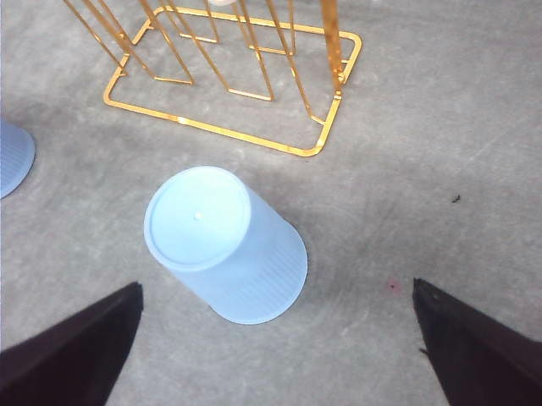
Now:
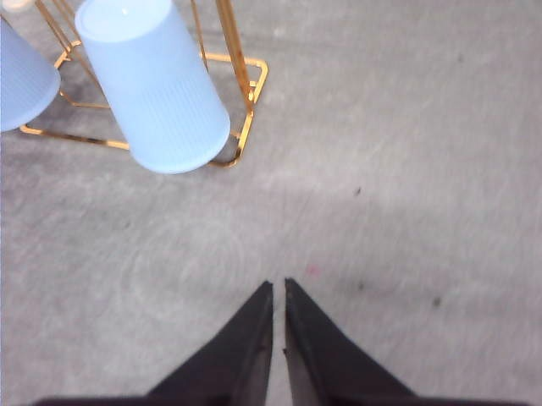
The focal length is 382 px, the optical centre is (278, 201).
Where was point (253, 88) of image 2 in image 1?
[344, 65]
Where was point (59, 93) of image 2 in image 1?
[142, 65]
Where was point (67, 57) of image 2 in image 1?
[150, 26]
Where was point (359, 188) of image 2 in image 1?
[458, 195]
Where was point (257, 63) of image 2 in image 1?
[349, 36]
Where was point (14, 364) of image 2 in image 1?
hidden
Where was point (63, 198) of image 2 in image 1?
[140, 175]
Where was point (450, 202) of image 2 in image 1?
out of view
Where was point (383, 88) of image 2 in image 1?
[500, 73]
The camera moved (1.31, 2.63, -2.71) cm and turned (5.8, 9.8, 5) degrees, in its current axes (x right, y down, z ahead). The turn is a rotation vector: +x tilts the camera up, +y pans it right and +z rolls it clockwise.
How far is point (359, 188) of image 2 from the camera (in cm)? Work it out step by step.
In image 1: (458, 195)
Lens distortion: small
Without the rotation = (458, 195) rotated by (-5.8, -9.8, -5) degrees = (384, 221)
Shift in y = 221 - 188 = 33 px
Pixels from centre = 221 - 201 = 20 px
Depth = (focal length * move down - pixels from centre * move ahead) / shift = (382 * 2.63 - 20 * (-2.71)) / 33 = (1004.66 - (-54.2)) / 33 = 1058.86 / 33 = 32.1 cm
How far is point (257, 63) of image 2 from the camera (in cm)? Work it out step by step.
In image 1: (349, 36)
Lens distortion: small
Without the rotation = (349, 36) rotated by (-5.8, -9.8, -5) degrees = (269, 80)
Shift in y = 80 - 63 = 17 px
Pixels from centre = 80 - 201 = -121 px
Depth = (focal length * move down - pixels from centre * move ahead) / shift = (382 * 2.63 - (-121) * (-2.71)) / 17 = (1004.66 - 327.91) / 17 = 676.75 / 17 = 39.8 cm
